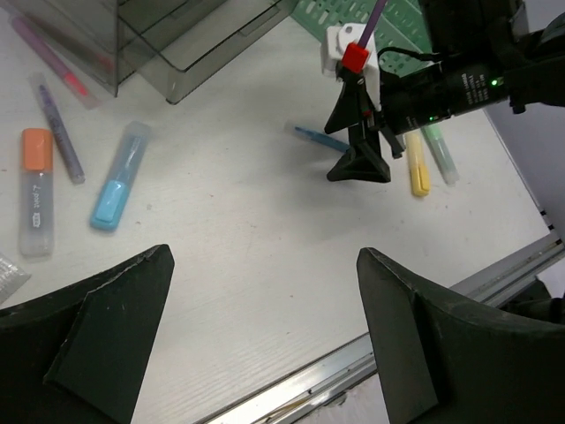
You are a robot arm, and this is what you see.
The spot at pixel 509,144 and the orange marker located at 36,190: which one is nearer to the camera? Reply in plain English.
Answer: The closer one is the orange marker located at 36,190.
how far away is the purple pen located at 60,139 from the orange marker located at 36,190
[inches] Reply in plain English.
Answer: Looks like 2.2 in.
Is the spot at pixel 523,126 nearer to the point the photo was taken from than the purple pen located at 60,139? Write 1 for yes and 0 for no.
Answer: 0
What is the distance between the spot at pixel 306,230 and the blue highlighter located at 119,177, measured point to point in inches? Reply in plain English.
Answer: Estimated: 8.3 in.
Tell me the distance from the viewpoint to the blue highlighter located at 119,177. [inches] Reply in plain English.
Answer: Around 13.1 in.
